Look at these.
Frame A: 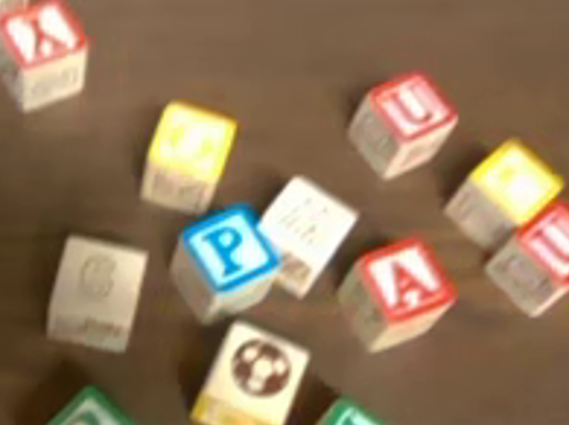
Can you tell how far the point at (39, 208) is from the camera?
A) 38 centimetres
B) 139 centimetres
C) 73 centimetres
A) 38 centimetres
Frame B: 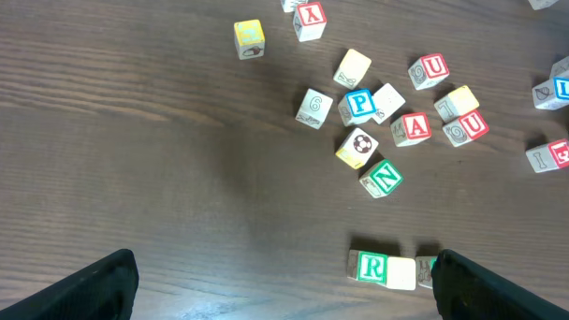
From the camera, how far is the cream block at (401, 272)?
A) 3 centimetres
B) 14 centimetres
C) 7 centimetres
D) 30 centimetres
D) 30 centimetres
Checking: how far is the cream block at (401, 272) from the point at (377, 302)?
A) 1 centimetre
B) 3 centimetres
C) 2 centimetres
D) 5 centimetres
D) 5 centimetres
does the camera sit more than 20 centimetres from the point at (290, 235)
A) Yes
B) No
A) Yes
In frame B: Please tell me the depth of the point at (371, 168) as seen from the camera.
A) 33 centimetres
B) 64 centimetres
A) 33 centimetres
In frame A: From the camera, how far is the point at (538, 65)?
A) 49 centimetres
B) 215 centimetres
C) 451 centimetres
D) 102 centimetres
A) 49 centimetres
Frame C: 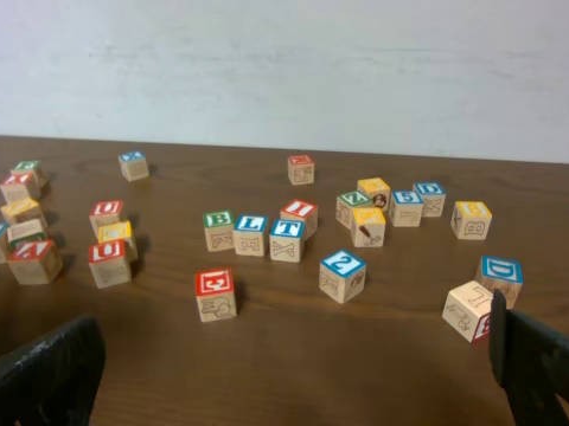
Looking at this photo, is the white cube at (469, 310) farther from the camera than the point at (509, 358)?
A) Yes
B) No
A) Yes
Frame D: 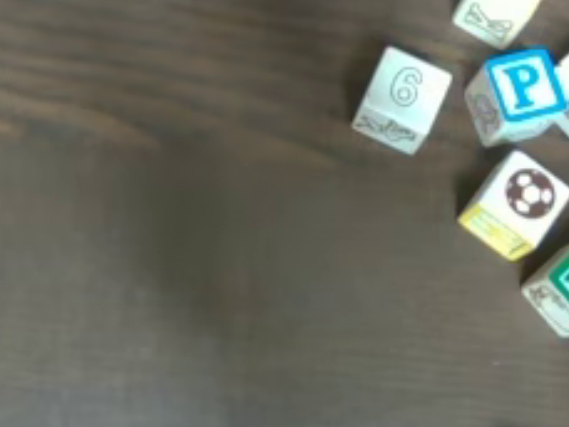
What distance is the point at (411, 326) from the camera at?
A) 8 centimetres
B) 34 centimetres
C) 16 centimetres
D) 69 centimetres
B) 34 centimetres
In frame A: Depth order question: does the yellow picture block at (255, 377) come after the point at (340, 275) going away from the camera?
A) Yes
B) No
B) No
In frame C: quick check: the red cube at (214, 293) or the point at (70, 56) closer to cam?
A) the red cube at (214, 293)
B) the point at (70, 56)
A) the red cube at (214, 293)
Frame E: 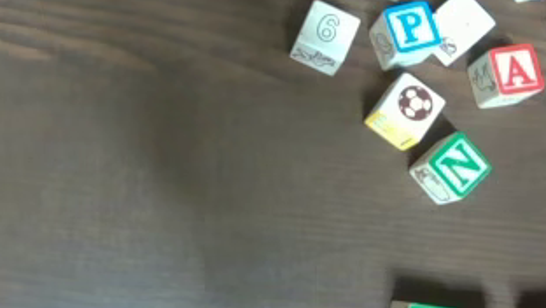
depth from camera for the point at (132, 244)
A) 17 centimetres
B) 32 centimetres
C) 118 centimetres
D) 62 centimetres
B) 32 centimetres
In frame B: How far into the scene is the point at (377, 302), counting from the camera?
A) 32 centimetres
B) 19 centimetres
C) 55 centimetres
A) 32 centimetres
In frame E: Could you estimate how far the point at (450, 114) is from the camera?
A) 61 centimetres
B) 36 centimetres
B) 36 centimetres
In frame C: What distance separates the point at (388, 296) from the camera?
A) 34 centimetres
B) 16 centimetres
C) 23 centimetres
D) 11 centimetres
A) 34 centimetres
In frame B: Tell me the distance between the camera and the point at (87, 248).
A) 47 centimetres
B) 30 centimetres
B) 30 centimetres
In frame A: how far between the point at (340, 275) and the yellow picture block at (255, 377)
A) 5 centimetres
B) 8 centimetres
B) 8 centimetres
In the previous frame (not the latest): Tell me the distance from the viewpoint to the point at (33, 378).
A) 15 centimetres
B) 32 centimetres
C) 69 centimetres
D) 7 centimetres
B) 32 centimetres
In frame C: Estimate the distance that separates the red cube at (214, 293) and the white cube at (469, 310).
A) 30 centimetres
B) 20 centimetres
B) 20 centimetres
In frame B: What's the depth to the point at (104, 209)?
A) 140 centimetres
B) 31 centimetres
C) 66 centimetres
B) 31 centimetres
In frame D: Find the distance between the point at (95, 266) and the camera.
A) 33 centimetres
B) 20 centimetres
A) 33 centimetres
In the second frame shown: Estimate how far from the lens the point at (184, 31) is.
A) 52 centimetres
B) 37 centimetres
B) 37 centimetres
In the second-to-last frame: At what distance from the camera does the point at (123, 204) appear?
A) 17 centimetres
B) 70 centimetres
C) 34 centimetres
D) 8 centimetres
C) 34 centimetres
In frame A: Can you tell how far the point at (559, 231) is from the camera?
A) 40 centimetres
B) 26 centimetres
A) 40 centimetres
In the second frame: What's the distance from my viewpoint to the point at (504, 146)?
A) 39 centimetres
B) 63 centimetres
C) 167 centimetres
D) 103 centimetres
A) 39 centimetres
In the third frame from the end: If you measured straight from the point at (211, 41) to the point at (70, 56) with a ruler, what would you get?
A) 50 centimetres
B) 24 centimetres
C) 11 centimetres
B) 24 centimetres
